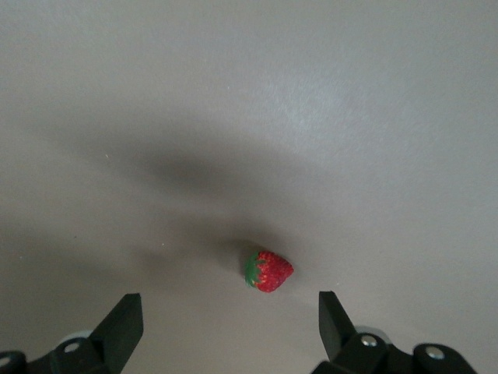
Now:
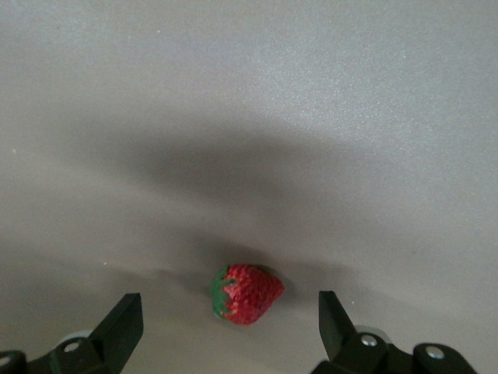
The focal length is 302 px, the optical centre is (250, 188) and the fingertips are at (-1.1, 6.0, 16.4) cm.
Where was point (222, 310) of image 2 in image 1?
[255, 280]
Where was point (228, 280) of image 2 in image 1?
[260, 261]
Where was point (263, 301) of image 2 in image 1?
[282, 276]
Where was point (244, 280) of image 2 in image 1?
[271, 261]
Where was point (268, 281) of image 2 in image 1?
[285, 263]
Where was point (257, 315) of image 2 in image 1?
[277, 285]
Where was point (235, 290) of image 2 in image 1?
[265, 267]
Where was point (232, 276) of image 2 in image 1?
[262, 258]
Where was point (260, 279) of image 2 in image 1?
[280, 261]
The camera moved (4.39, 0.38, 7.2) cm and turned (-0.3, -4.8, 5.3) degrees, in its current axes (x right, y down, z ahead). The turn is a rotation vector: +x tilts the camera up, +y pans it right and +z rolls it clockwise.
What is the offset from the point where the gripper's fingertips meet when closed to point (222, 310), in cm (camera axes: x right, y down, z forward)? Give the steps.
In image 1: (255, 280)
Lens distortion: small
Corrected for the turn = (255, 280) rotated by (0.3, 4.8, -5.3) degrees = (289, 277)
Disparity in x = 289 - 222 = 67 px
Pixels from centre = 289 - 250 = 39 px
Depth = (focal length · move right - pixels from centre · move ahead) / disparity = (302 · 4.39 - 39 · 7.2) / 67 = (1325.78 - 280.8) / 67 = 1044.98 / 67 = 15.6 cm
Right of the camera = (x - centre x) · depth / focal length = (222 - 250) · 15.6 / 302 = -1.4 cm
Down from the camera = (y - centre y) · depth / focal length = (310 - 188) · 15.6 / 302 = 6.3 cm
Offset = (right, down, depth) - fingertips = (-1.4, 6.3, 15.6) - (-1.1, 6.0, 16.4) = (-0.3, 0.3, -0.8) cm
Between the fingers? yes
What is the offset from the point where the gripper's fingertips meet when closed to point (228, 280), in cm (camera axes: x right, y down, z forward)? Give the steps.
In image 1: (260, 261)
Lens distortion: small
Corrected for the turn = (260, 261) rotated by (0.3, 4.8, -5.3) degrees = (292, 257)
Disparity in x = 292 - 228 = 64 px
Pixels from centre = 292 - 250 = 42 px
Depth = (focal length · move right - pixels from centre · move ahead) / disparity = (302 · 4.39 - 42 · 7.2) / 64 = (1325.78 - 302.4) / 64 = 1023.38 / 64 = 16.0 cm
Right of the camera = (x - centre x) · depth / focal length = (228 - 250) · 16.0 / 302 = -1.2 cm
Down from the camera = (y - centre y) · depth / focal length = (280 - 188) · 16.0 / 302 = 4.9 cm
Offset = (right, down, depth) - fingertips = (-1.2, 4.9, 16.0) - (-1.1, 6.0, 16.4) = (-0.1, -1.1, -0.4) cm
Between the fingers? maybe
